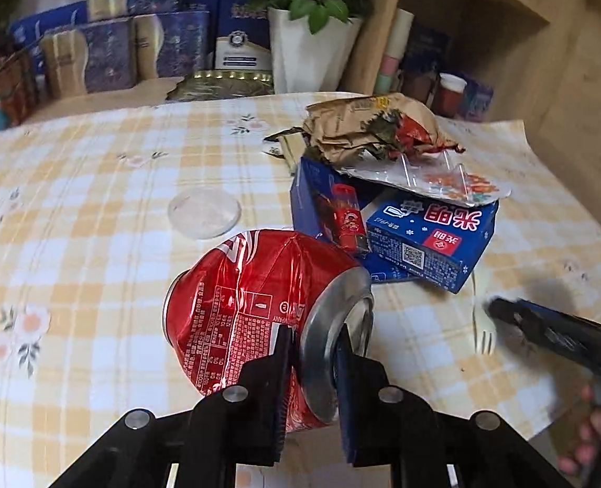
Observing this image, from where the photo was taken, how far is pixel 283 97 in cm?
53.4

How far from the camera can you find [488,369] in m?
0.219

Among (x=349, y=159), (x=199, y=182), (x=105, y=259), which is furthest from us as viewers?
(x=199, y=182)

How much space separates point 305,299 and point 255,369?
1.76 inches

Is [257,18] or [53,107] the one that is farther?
[257,18]

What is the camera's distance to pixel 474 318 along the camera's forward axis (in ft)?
0.838

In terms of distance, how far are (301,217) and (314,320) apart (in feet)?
0.596

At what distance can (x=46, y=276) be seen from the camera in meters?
0.215

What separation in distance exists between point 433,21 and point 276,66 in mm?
568

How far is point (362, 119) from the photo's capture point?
0.878 feet

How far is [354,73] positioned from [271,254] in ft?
1.858

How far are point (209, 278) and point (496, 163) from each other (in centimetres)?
58.8

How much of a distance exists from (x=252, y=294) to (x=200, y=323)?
27mm

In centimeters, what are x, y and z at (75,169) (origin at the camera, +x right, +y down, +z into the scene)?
(-27.8, -9.3, 31.9)

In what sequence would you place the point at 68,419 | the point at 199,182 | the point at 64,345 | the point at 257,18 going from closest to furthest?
the point at 68,419 < the point at 64,345 < the point at 199,182 < the point at 257,18

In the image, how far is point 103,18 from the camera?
1.567 feet

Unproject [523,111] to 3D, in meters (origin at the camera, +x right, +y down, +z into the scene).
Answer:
(0.564, -0.341, 0.626)

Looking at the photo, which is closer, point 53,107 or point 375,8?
point 375,8

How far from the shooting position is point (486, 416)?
59 millimetres

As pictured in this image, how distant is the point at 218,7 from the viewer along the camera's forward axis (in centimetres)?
58.5

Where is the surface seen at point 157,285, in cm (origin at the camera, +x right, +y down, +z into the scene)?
(-11.1, 3.2, 23.3)

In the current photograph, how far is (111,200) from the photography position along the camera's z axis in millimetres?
292
